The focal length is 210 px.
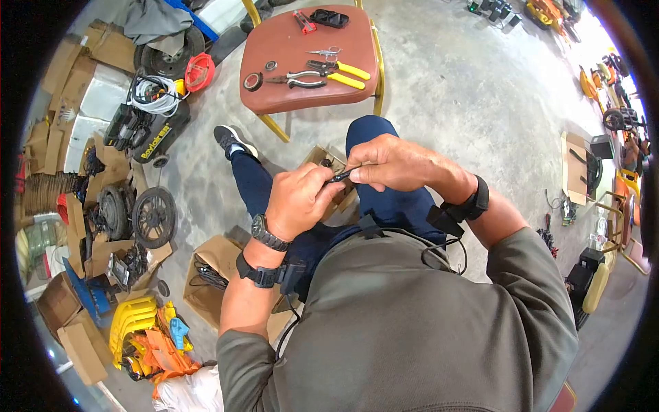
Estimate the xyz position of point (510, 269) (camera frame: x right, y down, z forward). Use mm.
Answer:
(234, 80, 199)

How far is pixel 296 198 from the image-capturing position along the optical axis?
0.850ft

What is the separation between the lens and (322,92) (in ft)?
1.500

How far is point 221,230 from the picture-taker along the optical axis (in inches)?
38.83

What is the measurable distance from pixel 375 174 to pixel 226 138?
814mm

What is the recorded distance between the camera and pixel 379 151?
25.8 centimetres

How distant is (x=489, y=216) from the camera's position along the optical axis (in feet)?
0.812

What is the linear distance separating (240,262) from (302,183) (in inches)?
6.46

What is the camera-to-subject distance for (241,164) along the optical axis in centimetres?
80.2

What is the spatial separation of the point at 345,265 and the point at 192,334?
164.4 cm

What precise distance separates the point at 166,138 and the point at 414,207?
1296mm

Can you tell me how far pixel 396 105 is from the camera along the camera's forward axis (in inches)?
33.44

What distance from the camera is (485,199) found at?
0.795 ft

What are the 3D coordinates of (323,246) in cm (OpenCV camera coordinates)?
(-2.7, 9.1, 50.7)

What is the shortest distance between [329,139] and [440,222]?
0.714m

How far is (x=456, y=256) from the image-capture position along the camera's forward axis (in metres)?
0.882

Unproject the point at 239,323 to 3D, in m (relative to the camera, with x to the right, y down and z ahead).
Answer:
(-0.154, 0.184, 0.278)

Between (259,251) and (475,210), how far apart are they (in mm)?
327
